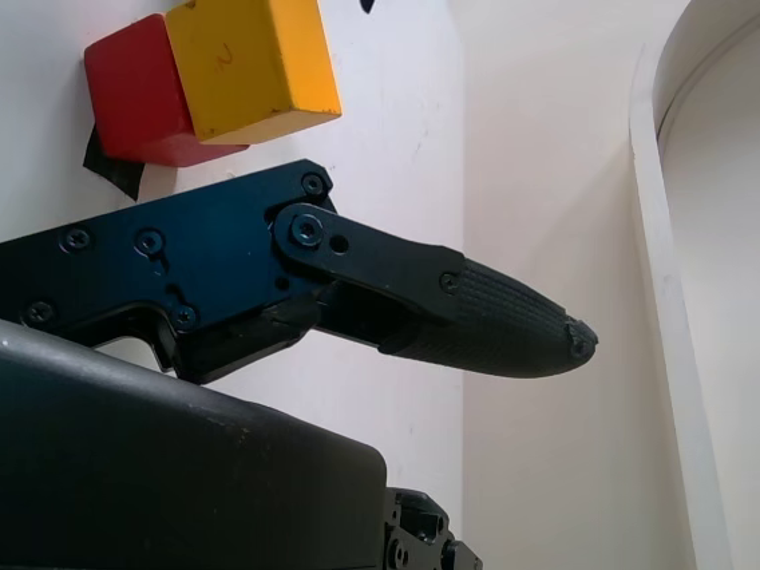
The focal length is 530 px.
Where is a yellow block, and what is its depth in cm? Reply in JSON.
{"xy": [253, 56], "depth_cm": 19.2}
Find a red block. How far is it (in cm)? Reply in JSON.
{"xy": [142, 117], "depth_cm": 21.7}
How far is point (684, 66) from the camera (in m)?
0.926
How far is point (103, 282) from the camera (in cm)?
7.9
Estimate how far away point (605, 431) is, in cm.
66.9
